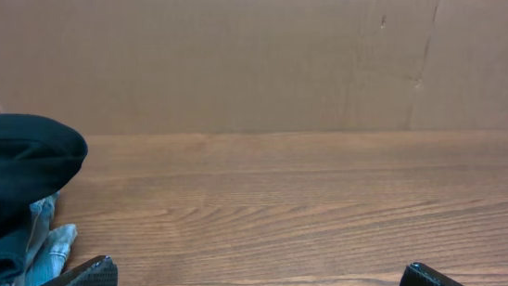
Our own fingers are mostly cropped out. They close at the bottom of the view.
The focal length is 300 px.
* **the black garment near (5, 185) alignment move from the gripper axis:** 18.6 cm to the left, 3.5 cm down
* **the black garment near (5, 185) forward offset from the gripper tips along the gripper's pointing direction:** 11.8 cm
